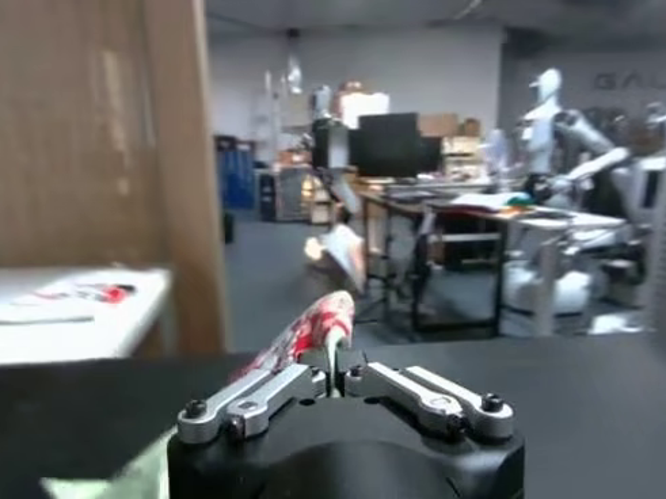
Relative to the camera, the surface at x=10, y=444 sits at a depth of 17 inches.
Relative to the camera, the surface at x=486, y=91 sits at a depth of 272 inches.
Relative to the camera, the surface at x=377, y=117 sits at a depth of 89 inches.
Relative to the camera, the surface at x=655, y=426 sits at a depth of 19 inches.
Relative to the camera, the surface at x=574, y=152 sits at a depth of 110 inches.
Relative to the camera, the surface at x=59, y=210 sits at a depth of 50 inches.
